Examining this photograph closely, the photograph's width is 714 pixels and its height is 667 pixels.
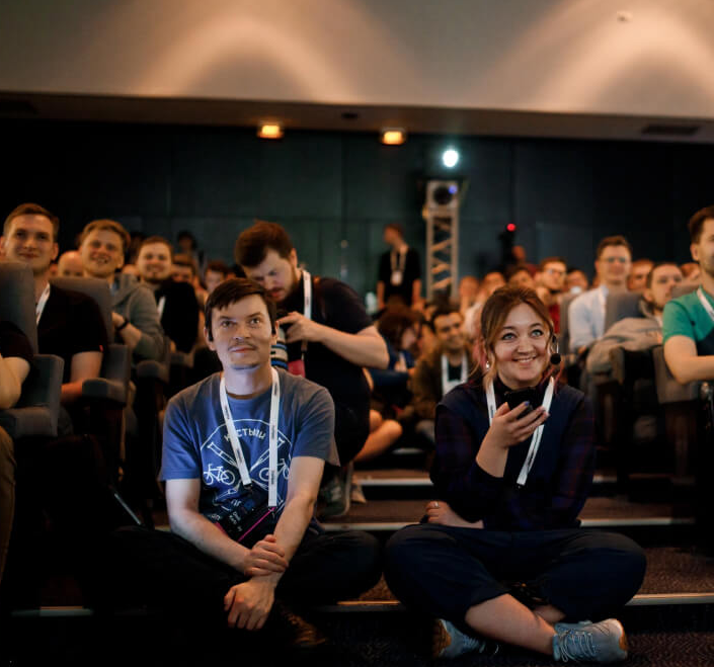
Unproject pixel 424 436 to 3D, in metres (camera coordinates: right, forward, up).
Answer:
(0.31, 3.60, -0.48)

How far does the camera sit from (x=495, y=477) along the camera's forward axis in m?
1.77

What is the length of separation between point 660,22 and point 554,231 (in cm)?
258

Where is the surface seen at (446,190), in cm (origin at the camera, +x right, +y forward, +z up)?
(91, 787, 145)

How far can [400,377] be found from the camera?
3.94m

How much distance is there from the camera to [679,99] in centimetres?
641

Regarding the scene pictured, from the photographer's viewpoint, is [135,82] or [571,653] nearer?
[571,653]

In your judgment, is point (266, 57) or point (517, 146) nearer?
point (266, 57)

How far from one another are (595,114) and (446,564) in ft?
18.5

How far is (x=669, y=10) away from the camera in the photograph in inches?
245

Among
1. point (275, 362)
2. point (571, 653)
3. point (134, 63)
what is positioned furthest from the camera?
point (134, 63)

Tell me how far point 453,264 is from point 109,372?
5511 millimetres

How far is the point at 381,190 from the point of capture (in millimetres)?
8243

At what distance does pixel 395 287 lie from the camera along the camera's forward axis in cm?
730

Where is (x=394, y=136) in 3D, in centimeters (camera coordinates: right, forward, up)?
(36, 751, 191)

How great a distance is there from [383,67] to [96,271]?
11.9ft

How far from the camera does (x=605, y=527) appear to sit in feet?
8.36

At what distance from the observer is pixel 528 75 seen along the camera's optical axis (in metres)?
6.26

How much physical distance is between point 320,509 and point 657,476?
4.87 ft

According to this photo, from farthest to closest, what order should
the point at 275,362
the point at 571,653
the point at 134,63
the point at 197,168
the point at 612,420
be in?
the point at 197,168, the point at 134,63, the point at 612,420, the point at 275,362, the point at 571,653

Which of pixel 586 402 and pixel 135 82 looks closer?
pixel 586 402

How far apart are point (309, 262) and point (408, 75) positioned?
2569mm

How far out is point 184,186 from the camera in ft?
26.5
